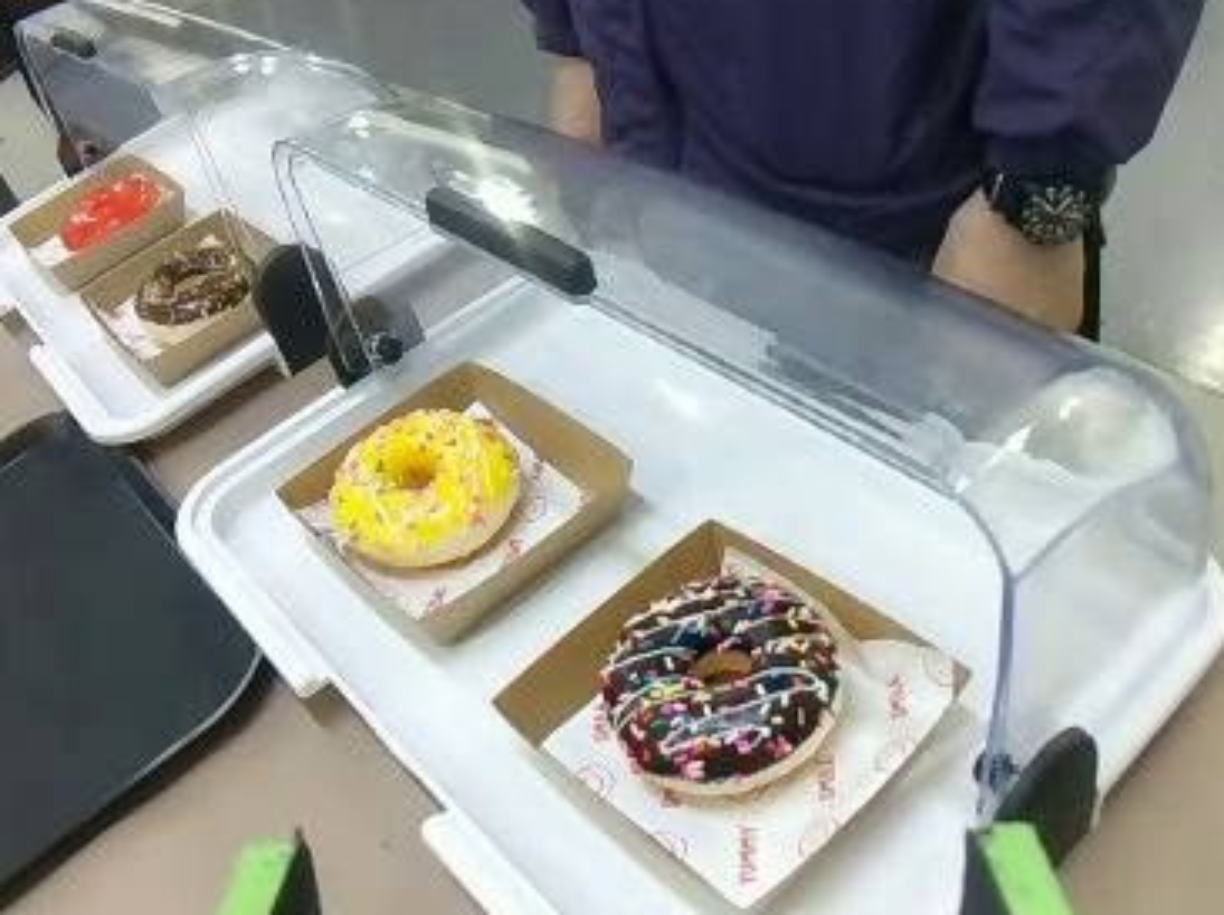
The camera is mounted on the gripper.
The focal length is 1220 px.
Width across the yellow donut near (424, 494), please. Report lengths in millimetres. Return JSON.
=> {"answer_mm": 88}
